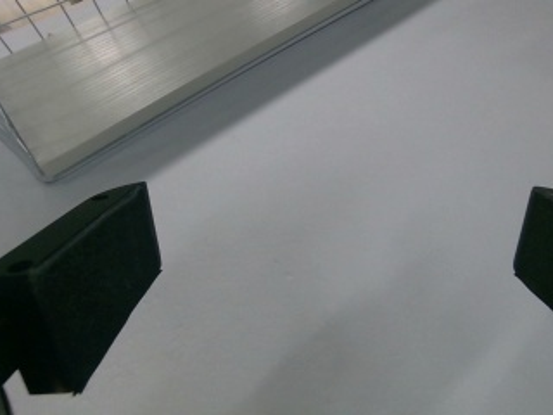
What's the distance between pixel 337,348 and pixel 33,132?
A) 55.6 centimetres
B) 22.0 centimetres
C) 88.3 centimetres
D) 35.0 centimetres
B) 22.0 centimetres
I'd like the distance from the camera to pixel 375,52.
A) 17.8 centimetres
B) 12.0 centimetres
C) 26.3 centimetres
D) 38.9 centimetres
C) 26.3 centimetres
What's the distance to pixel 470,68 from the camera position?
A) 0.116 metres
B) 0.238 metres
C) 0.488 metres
B) 0.238 metres
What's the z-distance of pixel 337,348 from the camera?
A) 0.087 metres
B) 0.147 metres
B) 0.147 metres
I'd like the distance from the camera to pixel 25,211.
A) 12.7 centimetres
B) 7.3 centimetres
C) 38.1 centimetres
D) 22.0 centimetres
D) 22.0 centimetres
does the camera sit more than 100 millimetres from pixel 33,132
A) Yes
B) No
A) Yes
